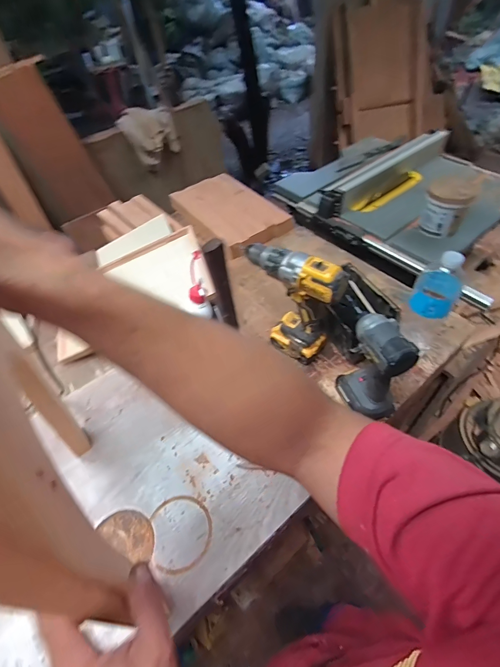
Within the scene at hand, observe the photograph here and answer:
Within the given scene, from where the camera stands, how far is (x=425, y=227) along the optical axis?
3.157 ft

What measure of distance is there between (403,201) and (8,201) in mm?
1765

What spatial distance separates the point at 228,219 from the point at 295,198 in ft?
0.979

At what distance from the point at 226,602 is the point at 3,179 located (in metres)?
1.940

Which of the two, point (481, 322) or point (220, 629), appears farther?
point (481, 322)

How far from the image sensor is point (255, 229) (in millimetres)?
1006

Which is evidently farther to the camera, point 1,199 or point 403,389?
point 1,199

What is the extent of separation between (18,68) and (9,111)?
173 mm

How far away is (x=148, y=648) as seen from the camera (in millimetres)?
247

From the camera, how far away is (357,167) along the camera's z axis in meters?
1.322

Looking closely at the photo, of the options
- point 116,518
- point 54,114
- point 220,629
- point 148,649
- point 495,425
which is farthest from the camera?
point 54,114

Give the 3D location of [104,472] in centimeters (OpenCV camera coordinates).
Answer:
(-27.8, 26.6, 63.5)

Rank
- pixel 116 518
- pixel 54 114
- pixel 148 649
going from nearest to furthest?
pixel 148 649
pixel 116 518
pixel 54 114

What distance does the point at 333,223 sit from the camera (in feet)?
3.641

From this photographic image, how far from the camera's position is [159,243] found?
0.877 m

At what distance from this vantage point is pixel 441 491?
0.693 feet

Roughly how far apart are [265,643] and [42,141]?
223.9cm

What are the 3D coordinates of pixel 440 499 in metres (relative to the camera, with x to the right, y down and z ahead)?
(0.119, 0.104, 0.209)

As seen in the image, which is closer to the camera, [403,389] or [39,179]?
[403,389]

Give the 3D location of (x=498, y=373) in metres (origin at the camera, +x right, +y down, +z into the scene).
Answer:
(1.205, 0.194, 1.615)

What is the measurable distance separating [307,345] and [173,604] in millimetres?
492

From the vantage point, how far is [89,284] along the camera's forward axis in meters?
0.177

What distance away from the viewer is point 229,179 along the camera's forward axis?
3.974ft
